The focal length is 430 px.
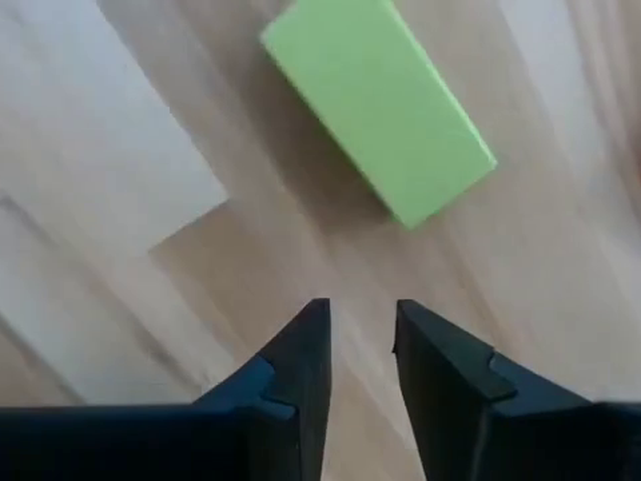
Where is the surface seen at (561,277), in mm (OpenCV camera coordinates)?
(78, 12, 139)

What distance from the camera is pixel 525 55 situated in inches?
4.58

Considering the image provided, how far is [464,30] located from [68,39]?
4.15 inches

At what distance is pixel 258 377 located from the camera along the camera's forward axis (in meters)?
0.066

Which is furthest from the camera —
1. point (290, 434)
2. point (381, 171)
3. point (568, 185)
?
point (568, 185)

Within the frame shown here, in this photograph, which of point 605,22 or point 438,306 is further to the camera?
point 438,306

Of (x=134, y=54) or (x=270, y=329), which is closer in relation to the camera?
(x=134, y=54)

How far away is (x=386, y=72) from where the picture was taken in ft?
0.327

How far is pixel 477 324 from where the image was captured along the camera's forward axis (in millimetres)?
145

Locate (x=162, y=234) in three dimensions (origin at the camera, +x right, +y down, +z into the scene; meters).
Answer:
(-0.049, -0.002, 0.136)

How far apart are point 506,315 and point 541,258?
0.022 m

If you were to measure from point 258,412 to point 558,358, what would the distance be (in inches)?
5.66

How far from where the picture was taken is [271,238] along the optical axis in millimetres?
136

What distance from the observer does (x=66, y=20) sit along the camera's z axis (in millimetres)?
115

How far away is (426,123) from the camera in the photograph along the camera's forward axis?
10.3 centimetres

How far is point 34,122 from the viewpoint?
12.4 centimetres

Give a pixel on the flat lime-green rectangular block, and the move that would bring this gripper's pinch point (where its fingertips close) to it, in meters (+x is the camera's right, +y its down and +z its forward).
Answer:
[378,108], offset (0.001, -0.050, -0.007)

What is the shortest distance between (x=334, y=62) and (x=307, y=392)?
73 mm
